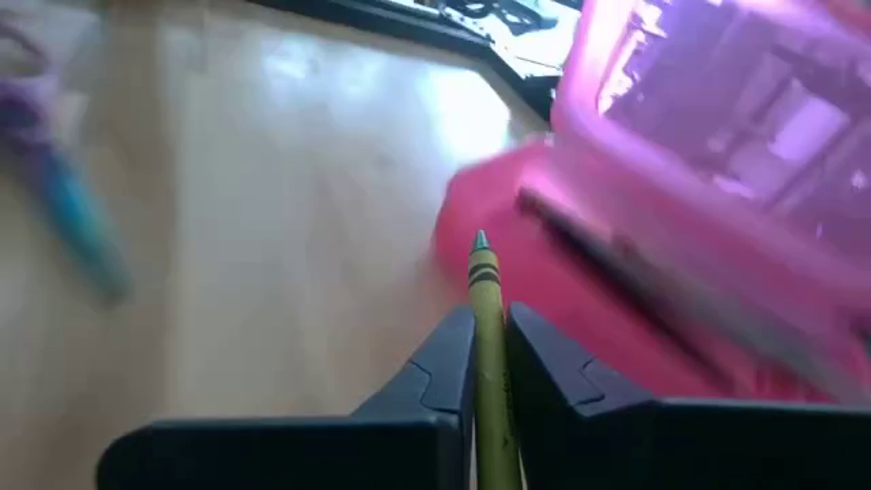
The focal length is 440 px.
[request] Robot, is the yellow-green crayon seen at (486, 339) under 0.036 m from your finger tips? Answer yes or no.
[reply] Yes.
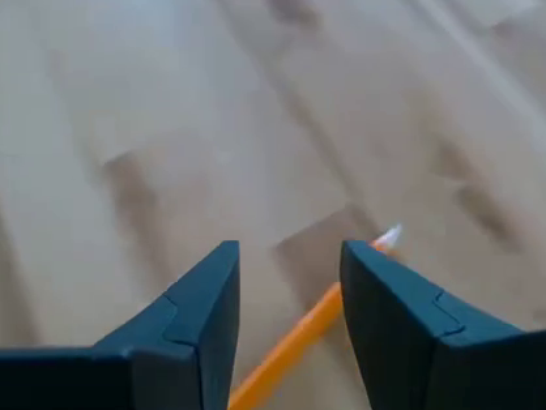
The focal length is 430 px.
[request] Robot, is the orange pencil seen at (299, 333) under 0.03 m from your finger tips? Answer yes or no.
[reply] No.
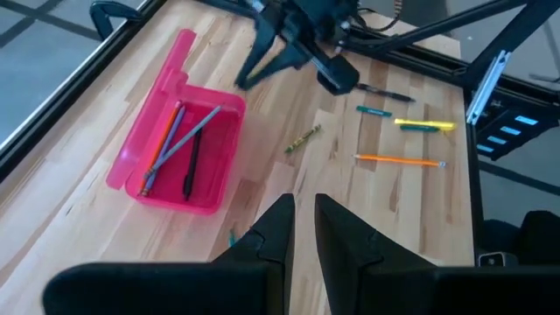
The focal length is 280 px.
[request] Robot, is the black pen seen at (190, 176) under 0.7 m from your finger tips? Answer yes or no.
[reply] Yes.
